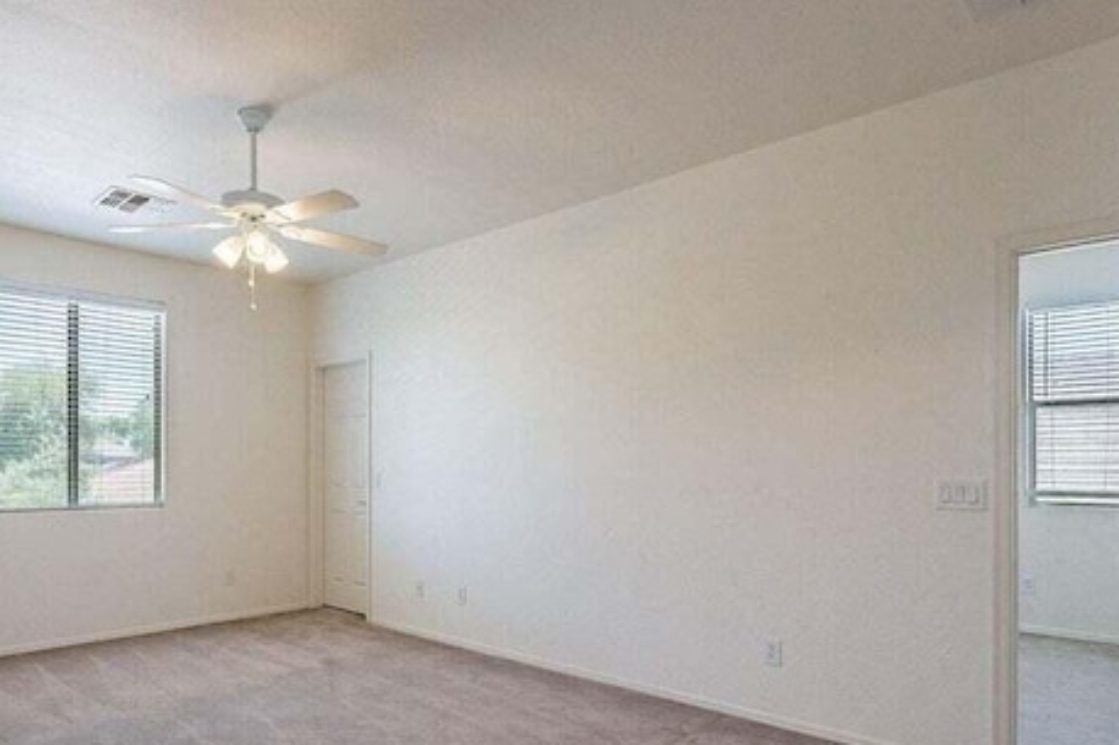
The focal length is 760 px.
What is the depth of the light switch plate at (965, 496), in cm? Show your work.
Endpoints: (935, 494), (988, 496)
Actual span ≈ 22.1 cm
Span in the image = sqrt((988 - 935)^2 + (496 - 494)^2) = 53 px
Depth = focal length * actual span / span in the image = 760 * 22.1 / 53 = 316.9 cm
